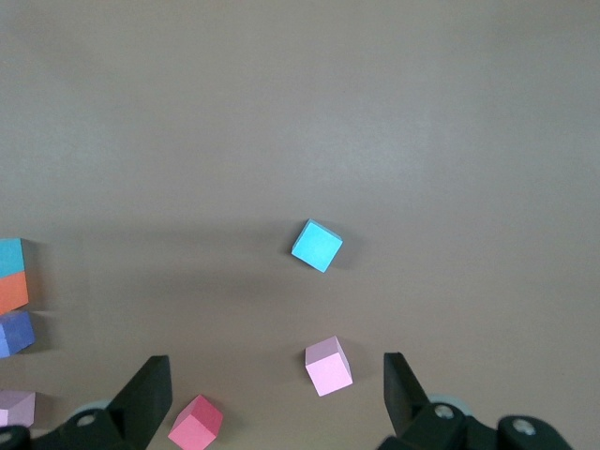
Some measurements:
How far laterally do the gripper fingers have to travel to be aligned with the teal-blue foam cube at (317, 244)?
I need to move sideways to line up with the teal-blue foam cube at (317, 244), and the move is 3.8 centimetres right.
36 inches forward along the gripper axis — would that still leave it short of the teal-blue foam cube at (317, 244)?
No.
